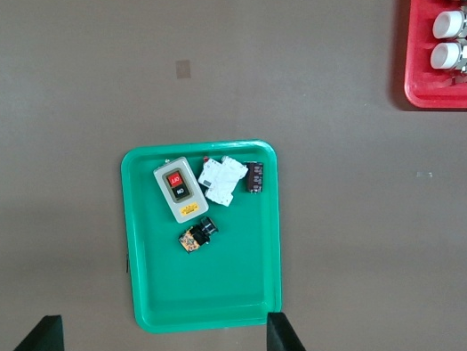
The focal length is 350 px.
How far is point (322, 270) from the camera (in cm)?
64.2
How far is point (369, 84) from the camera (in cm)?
59.7
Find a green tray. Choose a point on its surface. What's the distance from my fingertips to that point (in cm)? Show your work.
Where the fingertips would meet: pixel (167, 320), depth ≈ 16.4 cm
Green tray: pixel (224, 284), depth ≈ 63.7 cm
Forward = object depth - fingertip depth = 63.7 - 16.4 = 47.3 cm
Right of the fingertips ≈ 7.6 cm
Down from the fingertips ≈ 11.2 cm
Distance = sqrt(forward^2 + right^2 + down^2) = sqrt(47.3^2 + 7.6^2 + 11.2^2) = 49.2 cm
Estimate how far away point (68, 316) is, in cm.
63.6
